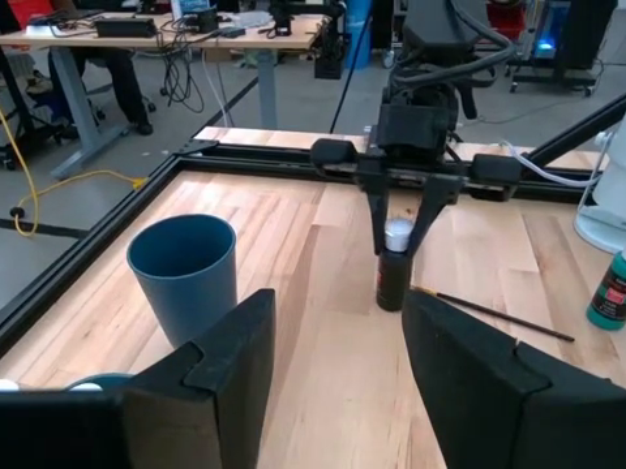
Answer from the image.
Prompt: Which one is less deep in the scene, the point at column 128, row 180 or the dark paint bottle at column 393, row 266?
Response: dark paint bottle at column 393, row 266

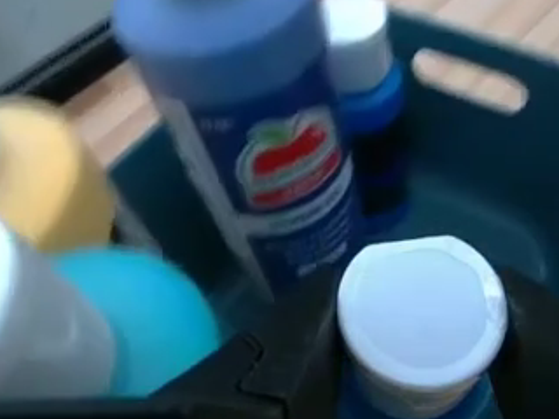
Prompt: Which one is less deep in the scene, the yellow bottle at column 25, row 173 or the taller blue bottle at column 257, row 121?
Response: yellow bottle

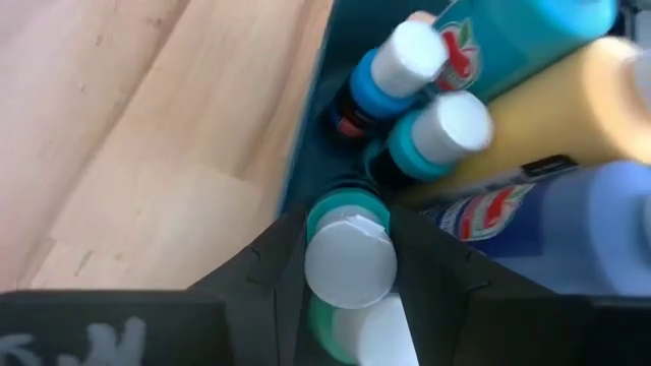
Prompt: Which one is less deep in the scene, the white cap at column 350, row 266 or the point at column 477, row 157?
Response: white cap at column 350, row 266

